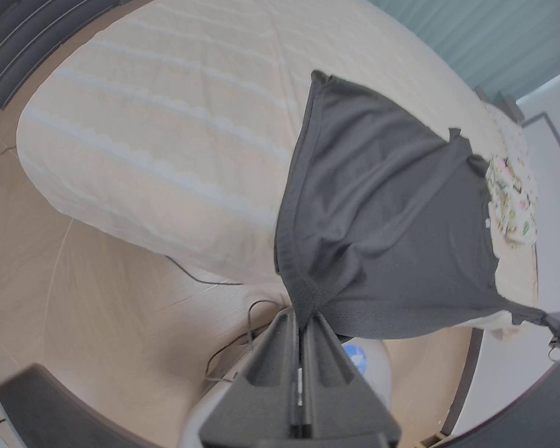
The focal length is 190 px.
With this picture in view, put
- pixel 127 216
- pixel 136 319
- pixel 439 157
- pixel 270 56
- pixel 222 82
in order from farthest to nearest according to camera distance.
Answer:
pixel 136 319 → pixel 439 157 → pixel 270 56 → pixel 222 82 → pixel 127 216

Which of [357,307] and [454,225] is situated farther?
[454,225]

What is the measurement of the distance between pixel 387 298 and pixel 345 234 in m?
0.107

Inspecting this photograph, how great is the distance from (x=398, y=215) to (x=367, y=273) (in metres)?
0.089

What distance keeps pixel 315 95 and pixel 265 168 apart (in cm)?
14.7

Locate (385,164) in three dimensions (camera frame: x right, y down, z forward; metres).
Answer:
(0.150, -0.086, 0.242)

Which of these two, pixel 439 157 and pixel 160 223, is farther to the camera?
pixel 439 157

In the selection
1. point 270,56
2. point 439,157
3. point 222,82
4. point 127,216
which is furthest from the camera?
point 439,157

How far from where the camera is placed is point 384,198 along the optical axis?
22.5cm

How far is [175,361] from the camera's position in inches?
18.59

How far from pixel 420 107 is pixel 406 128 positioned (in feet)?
0.513

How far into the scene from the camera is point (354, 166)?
226 mm

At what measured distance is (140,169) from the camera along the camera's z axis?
0.165 meters

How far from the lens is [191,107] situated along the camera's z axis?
0.189 m

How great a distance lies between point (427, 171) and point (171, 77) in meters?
0.426

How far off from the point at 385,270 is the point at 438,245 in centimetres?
12.7

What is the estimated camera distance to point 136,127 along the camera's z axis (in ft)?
0.548

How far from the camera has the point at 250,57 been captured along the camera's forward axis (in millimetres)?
230

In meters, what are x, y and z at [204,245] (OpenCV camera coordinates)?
(-0.078, 0.022, 0.191)

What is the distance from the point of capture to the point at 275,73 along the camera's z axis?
0.767 ft

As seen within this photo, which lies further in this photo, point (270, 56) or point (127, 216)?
point (270, 56)

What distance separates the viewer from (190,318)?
0.514 metres

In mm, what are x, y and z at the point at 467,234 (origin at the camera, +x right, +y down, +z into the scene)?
(371, 26, 276)
